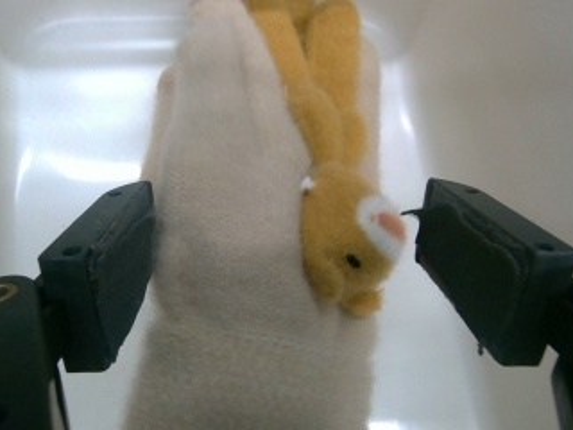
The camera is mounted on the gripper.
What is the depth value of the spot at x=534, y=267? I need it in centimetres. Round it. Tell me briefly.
In this image, the depth of the spot at x=534, y=267 is roughly 7 cm.
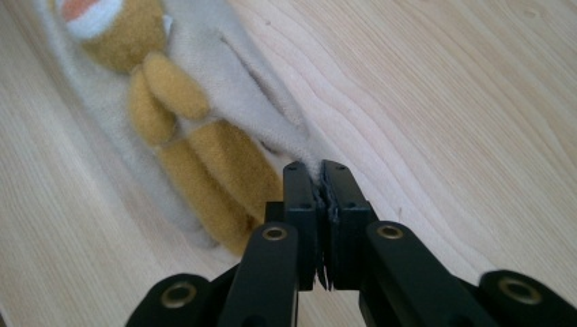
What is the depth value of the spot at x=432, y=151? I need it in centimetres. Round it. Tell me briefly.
In this image, the depth of the spot at x=432, y=151 is roughly 20 cm.
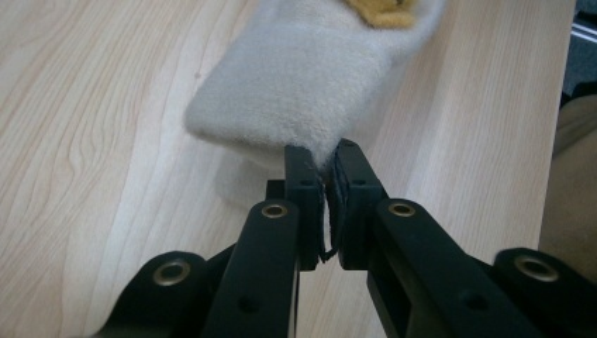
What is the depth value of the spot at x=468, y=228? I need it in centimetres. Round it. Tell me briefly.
In this image, the depth of the spot at x=468, y=228 is roughly 18 cm.
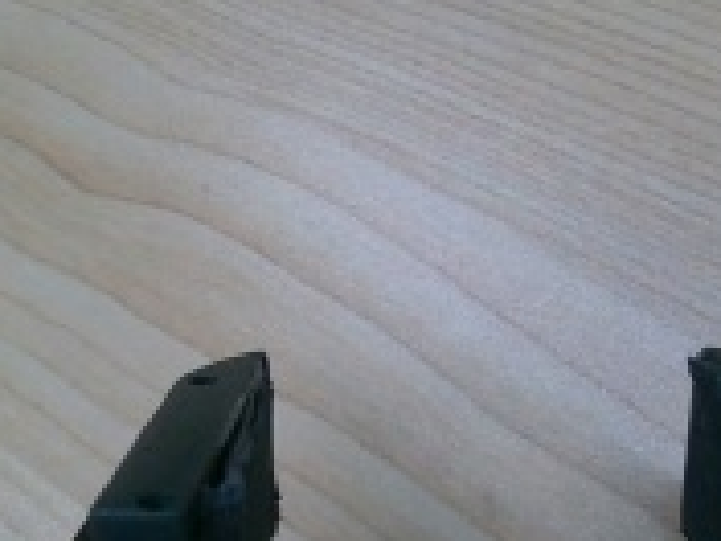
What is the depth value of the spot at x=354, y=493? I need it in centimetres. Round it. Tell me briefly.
In this image, the depth of the spot at x=354, y=493 is roughly 12 cm.
